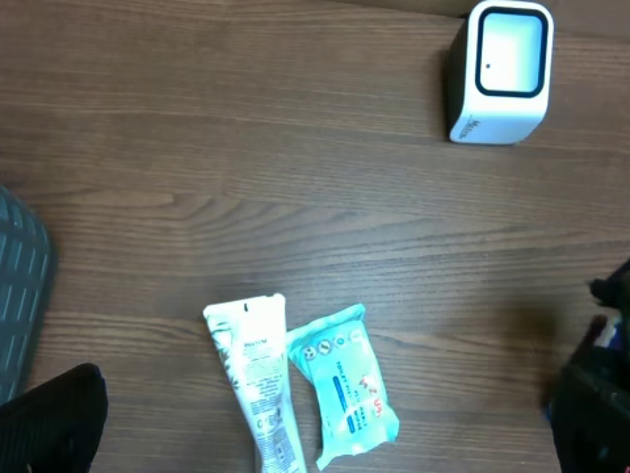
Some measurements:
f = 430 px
The side offset from the fingertips to the tube @ (246, 322) works out to 7 cm left.
